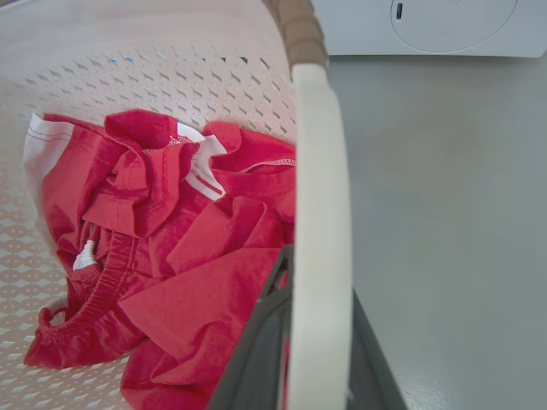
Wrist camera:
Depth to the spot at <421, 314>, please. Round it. 17 cm.
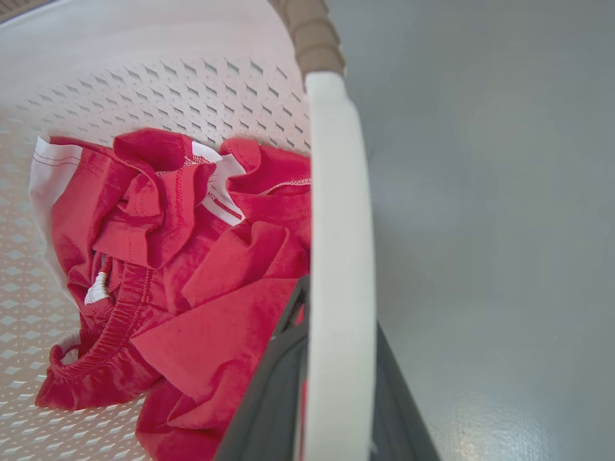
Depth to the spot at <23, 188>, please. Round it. 23 cm.
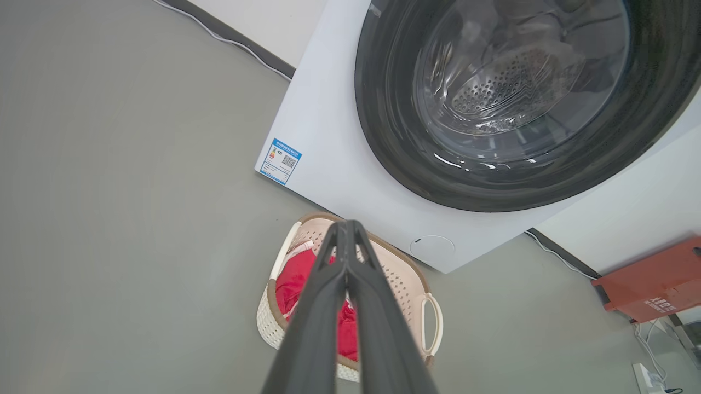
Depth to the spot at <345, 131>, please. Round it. 55 cm.
